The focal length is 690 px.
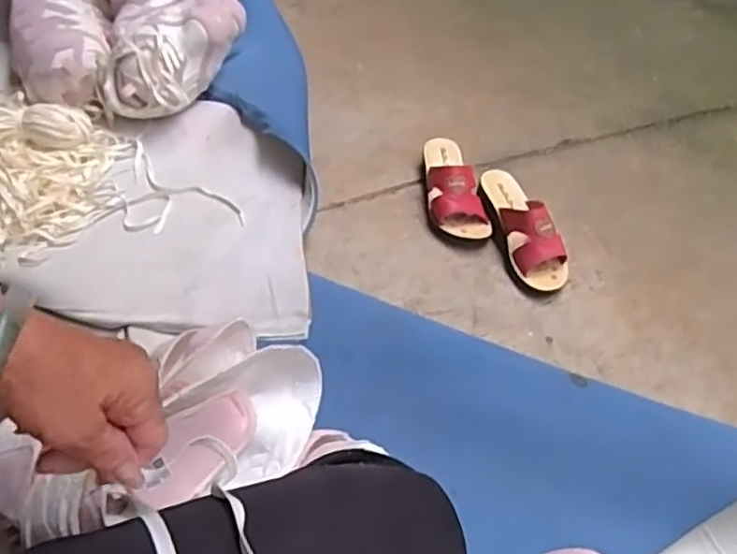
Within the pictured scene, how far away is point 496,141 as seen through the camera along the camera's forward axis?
3.949 feet

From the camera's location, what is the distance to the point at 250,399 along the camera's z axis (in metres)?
0.630

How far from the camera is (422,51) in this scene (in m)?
1.384

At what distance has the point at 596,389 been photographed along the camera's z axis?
2.663 ft

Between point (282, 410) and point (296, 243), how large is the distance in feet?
1.209

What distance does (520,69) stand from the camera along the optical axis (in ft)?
4.431

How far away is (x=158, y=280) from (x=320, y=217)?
26.3cm

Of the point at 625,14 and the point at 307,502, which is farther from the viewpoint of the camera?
the point at 625,14

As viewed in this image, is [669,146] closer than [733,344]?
No

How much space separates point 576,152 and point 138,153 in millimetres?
746

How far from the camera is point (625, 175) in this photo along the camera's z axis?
118.2 centimetres

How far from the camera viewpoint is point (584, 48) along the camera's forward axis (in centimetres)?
141.8

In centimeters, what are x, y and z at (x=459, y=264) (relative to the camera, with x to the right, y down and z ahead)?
(13.5, -1.9, 101.5)

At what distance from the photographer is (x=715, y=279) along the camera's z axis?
3.456 ft

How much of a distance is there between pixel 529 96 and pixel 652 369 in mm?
593

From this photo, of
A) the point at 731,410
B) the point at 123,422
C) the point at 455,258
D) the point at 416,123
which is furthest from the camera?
the point at 416,123

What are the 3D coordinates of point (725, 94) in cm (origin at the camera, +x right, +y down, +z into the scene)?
(70.2, -35.8, 135.1)

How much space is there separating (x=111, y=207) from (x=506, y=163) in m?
0.639

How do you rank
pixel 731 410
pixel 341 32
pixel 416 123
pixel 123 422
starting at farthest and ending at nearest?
pixel 341 32 > pixel 416 123 > pixel 731 410 > pixel 123 422

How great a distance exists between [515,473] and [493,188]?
0.455 m

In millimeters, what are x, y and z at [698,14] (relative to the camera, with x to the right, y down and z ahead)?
(737, -587, 1535)

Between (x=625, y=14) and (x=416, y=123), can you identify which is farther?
(x=625, y=14)

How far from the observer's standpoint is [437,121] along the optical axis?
4.068 ft
